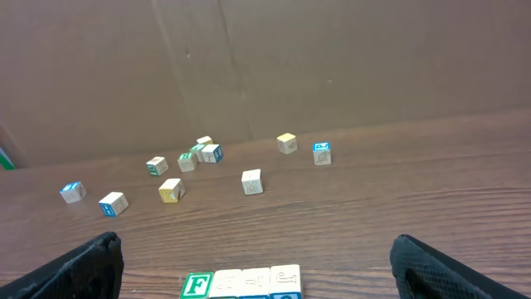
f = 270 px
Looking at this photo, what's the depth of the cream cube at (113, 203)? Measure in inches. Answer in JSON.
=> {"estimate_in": 18.3}
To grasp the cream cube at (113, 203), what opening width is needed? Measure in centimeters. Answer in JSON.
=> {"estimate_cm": 4.3}
